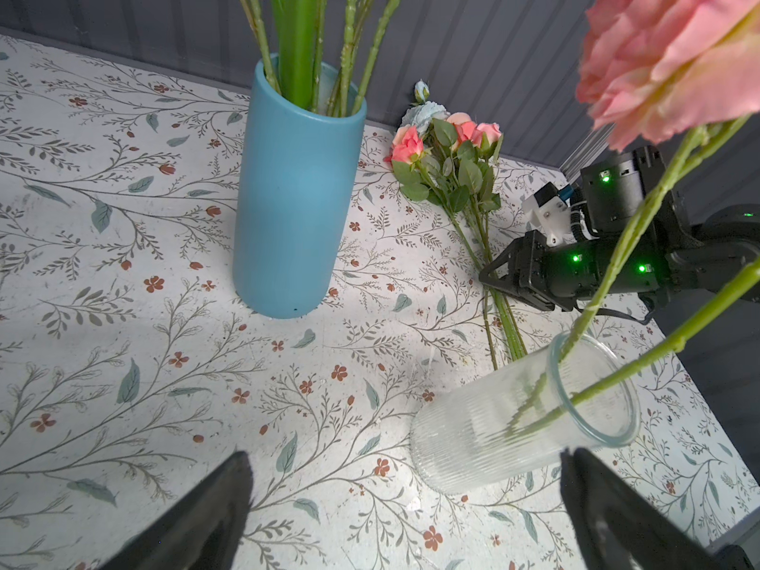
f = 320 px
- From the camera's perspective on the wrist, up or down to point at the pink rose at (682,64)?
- Up
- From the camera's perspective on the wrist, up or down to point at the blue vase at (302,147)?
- Up
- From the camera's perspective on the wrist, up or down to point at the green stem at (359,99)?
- Up
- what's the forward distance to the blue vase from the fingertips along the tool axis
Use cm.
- 15.5 cm
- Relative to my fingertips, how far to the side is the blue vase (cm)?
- 6.4 cm left
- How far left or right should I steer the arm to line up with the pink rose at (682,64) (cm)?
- 7.5 cm right
